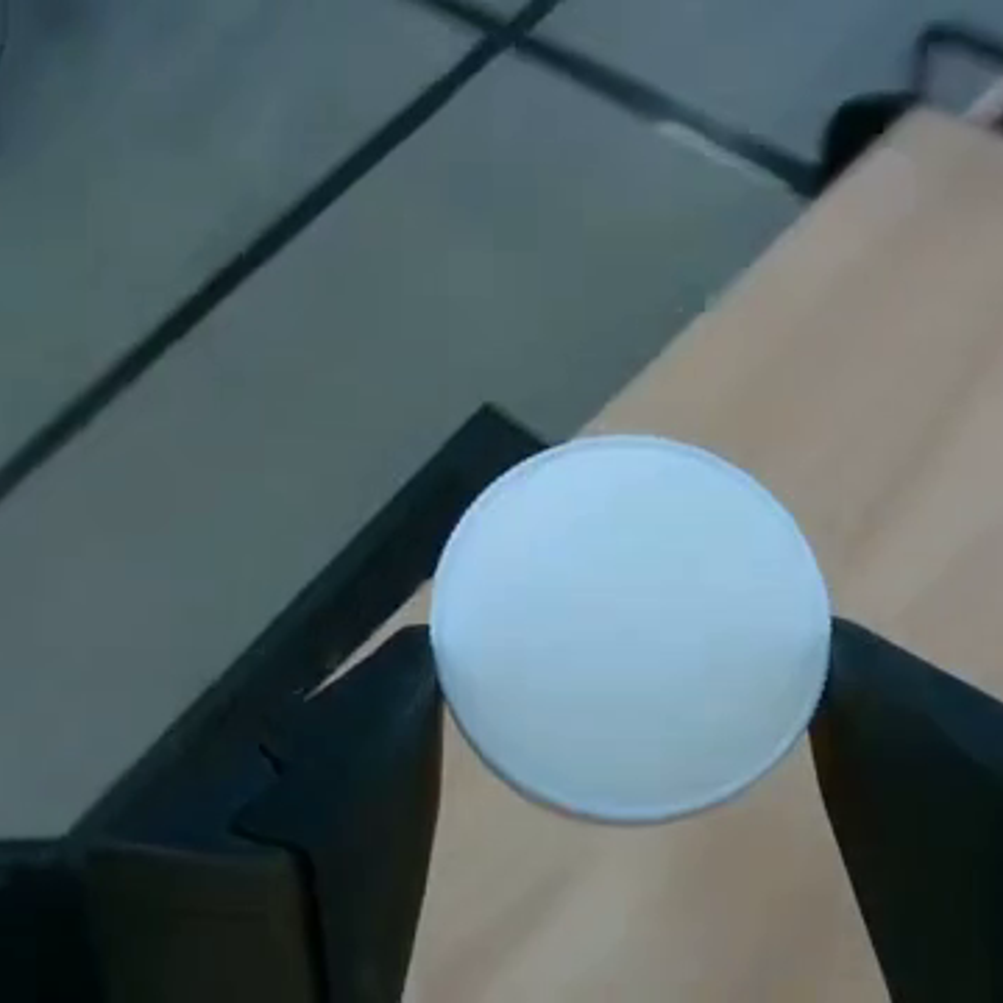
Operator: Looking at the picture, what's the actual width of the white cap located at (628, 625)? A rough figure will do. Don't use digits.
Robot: forty-four millimetres
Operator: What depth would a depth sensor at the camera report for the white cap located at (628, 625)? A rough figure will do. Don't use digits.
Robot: ninety-nine millimetres
